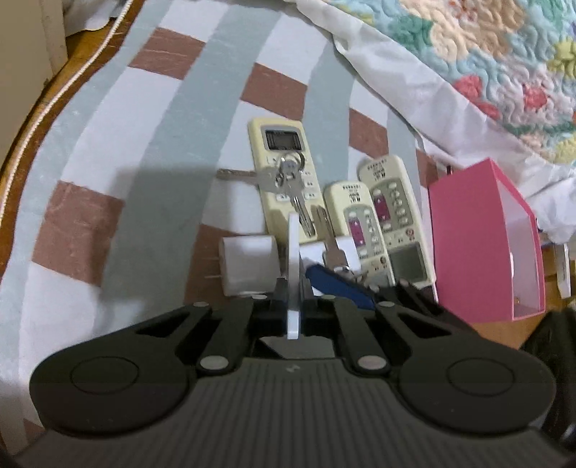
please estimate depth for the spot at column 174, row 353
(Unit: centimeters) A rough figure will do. ~6 centimeters.
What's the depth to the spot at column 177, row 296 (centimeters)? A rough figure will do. ~18 centimeters.
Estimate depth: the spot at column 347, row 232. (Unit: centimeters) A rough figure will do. ~25 centimeters.
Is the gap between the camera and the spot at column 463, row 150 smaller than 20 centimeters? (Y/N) N.
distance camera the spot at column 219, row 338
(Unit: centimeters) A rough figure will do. ~7 centimeters.
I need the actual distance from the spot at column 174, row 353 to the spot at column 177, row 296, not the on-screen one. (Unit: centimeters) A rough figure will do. ~13 centimeters.
